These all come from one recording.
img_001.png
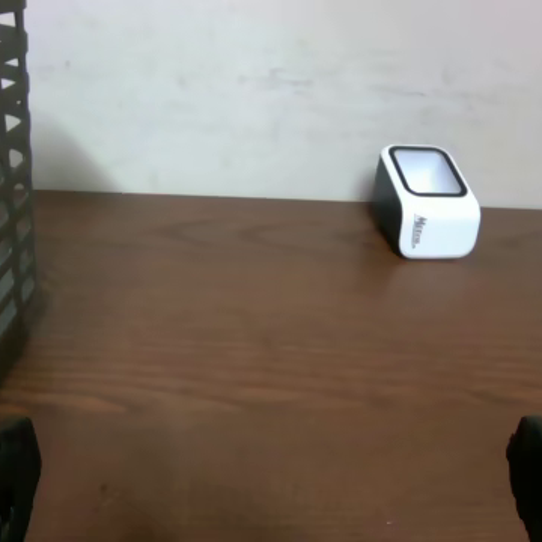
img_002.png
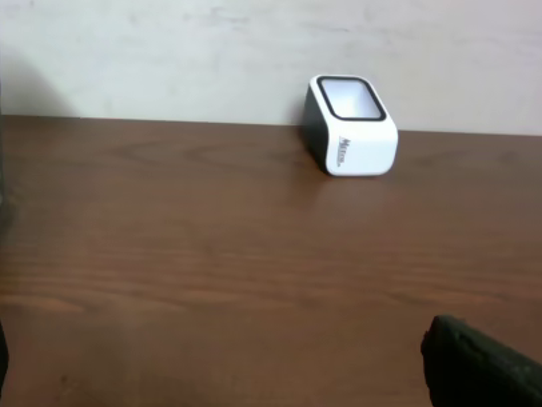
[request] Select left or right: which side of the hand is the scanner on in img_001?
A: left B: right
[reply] B: right
